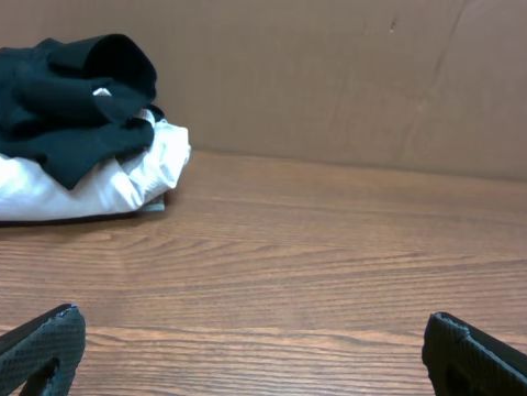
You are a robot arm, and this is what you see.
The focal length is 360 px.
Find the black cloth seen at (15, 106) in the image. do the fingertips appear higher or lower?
lower
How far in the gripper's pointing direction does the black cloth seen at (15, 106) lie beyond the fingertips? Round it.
27 centimetres
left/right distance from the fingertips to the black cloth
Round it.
left by 23 centimetres
